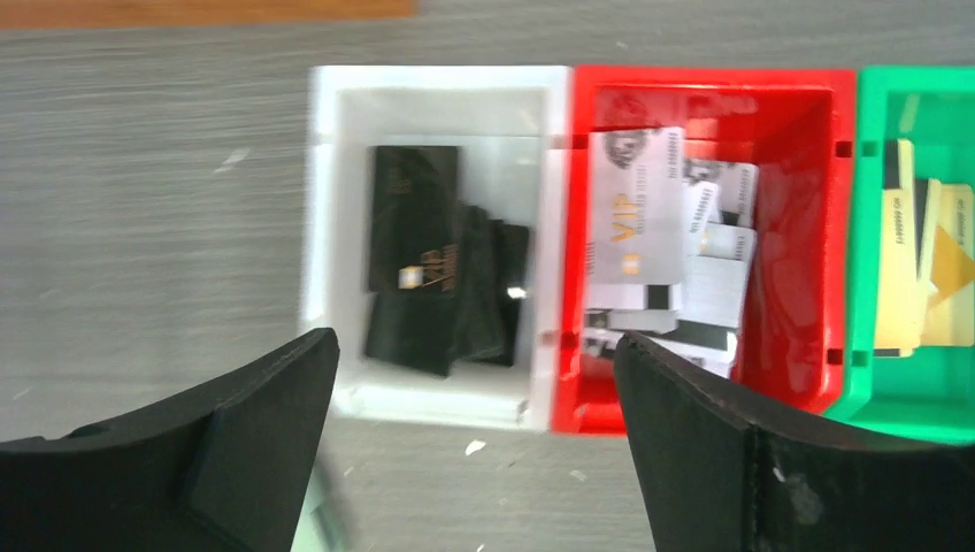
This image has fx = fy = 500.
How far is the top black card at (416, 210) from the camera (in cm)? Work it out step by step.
Actual span: about 8.3 cm
Edges: (413, 292), (419, 147)
Span in pixels = sqrt((419 - 413)^2 + (292 - 147)^2) = 145 px
Distance = focal length * actual span / span in pixels = 500 * 8.3 / 145 = 28.6 cm
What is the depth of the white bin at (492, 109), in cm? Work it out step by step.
Actual span: about 18.3 cm
Edges: (424, 421), (443, 66)
Span in pixels = sqrt((443 - 424)^2 + (421 - 66)^2) = 356 px
Distance = focal length * actual span / span in pixels = 500 * 18.3 / 356 = 25.7 cm
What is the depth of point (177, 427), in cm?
7.7
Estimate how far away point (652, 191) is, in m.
0.27
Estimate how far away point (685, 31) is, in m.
0.29
